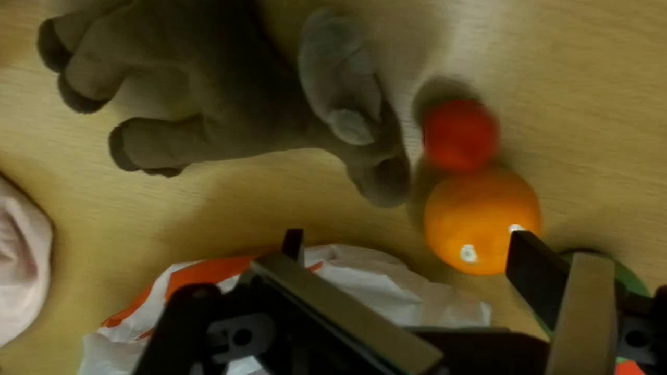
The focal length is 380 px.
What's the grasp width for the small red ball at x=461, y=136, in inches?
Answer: 1.7 inches.
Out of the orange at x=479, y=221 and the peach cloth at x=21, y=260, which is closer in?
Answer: The orange.
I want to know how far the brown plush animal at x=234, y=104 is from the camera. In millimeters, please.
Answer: 202 millimeters.
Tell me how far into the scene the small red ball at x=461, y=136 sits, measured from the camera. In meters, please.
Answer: 0.219 meters.
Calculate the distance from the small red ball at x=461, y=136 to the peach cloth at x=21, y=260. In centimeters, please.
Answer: 35.9 centimeters.
